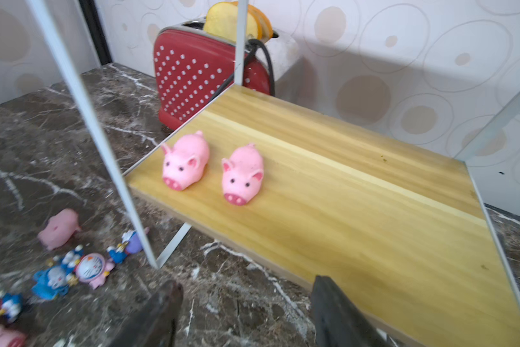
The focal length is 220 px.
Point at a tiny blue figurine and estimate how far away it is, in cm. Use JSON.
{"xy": [55, 280], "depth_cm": 24.2}
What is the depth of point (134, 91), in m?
0.57
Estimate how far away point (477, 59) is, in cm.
34.8
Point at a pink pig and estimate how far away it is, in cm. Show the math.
Position in the image: (243, 168)
Edge pixels: (242, 147), (243, 204)
Apparent span = √((243 - 242)² + (204 - 147)²) = 57 px
True span ≈ 4.4 cm
Distance from the camera = focal length × true span / apparent span = 220 × 4.4 / 57 = 17.0 cm
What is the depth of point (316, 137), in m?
0.24
